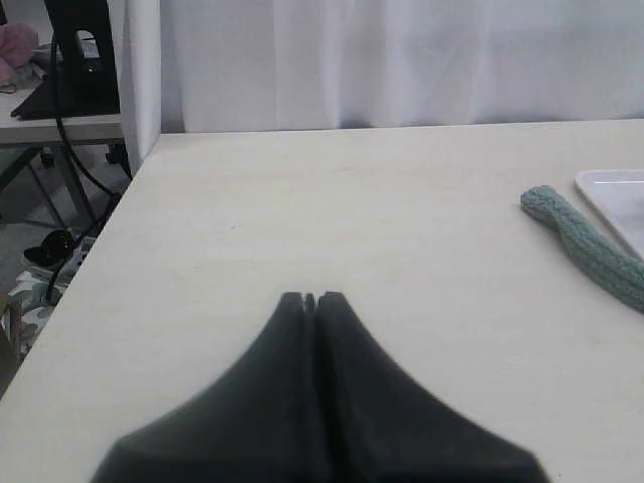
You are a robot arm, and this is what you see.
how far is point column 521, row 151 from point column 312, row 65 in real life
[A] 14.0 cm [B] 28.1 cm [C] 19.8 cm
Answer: [B]
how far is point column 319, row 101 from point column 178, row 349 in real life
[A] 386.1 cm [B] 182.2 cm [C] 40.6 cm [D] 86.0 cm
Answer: [C]
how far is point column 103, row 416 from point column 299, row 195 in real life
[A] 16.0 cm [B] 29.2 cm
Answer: [B]
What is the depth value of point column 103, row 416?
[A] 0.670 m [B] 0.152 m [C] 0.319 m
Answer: [C]
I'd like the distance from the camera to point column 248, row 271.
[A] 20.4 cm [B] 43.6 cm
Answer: [B]
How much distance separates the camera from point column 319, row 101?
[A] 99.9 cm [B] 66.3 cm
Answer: [B]
